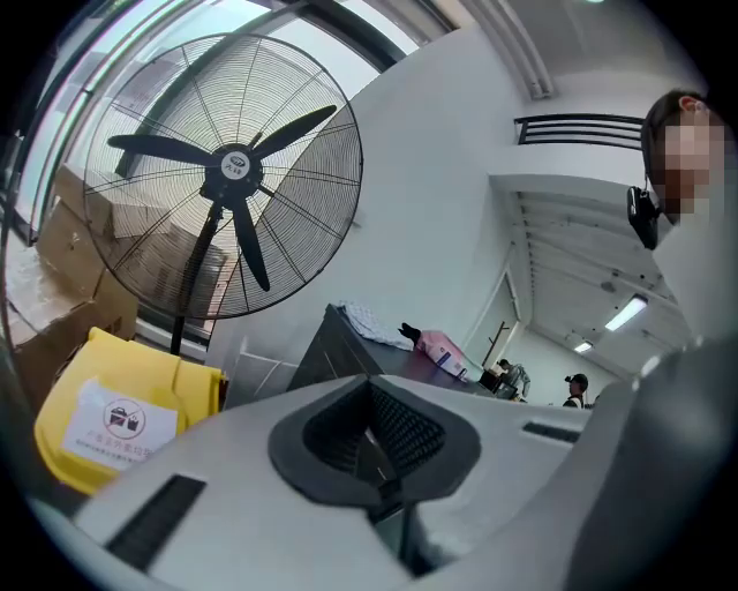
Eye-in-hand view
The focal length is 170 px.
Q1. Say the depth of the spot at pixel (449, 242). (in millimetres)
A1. 1202 millimetres

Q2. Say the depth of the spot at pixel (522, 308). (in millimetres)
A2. 3241 millimetres

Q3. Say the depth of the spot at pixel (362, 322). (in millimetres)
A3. 528 millimetres

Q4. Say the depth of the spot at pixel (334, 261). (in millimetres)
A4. 840 millimetres

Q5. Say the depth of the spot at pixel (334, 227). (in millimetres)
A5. 558 millimetres

